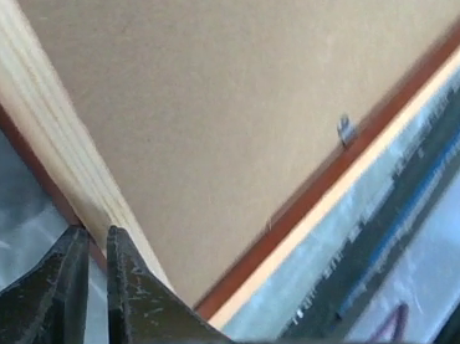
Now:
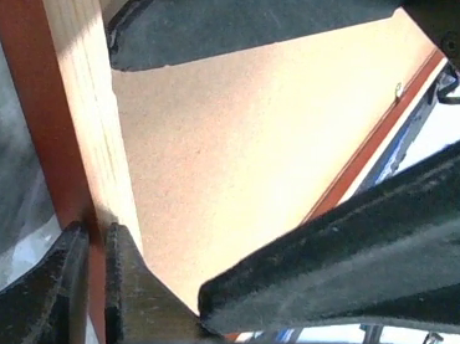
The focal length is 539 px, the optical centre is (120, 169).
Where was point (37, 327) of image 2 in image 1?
on the gripper
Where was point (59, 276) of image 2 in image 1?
on the gripper
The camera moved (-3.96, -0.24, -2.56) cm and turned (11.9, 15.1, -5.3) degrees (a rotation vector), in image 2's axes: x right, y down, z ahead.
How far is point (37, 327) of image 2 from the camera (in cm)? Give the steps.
In image 1: it moves with the camera, so can't triangulate
Depth by eye ~ 7.7 cm
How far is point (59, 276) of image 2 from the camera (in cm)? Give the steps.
In image 1: it moves with the camera, so can't triangulate
Depth by eye ~ 10.1 cm
